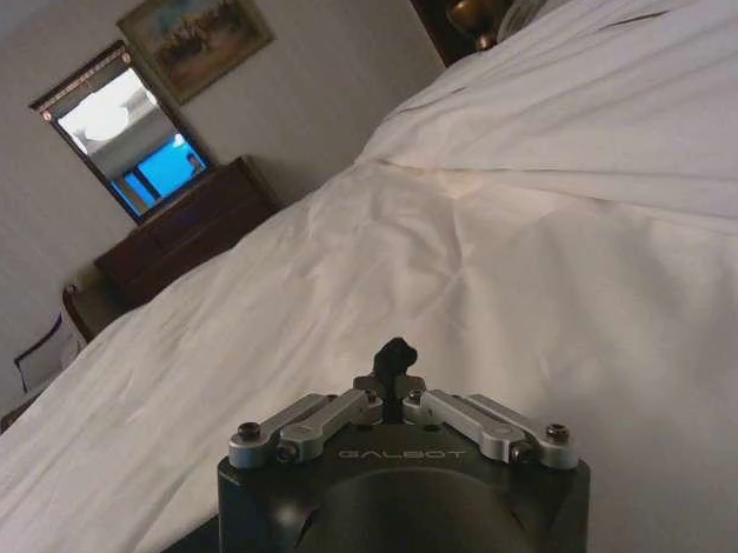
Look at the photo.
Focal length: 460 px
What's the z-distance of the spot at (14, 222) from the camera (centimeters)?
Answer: The spot at (14, 222) sits about 309 cm away.
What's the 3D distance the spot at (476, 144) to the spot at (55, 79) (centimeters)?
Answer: Just about 336 cm.
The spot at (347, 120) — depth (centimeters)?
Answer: Looks like 330 cm.
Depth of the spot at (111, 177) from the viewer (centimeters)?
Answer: Somewhere near 311 cm.
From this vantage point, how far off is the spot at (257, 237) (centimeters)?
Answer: About 131 cm.
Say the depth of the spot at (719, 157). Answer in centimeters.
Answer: I'd estimate 25 cm.
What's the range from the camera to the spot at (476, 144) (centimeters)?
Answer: Estimated at 57 cm.
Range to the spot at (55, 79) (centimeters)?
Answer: 291 cm or so.
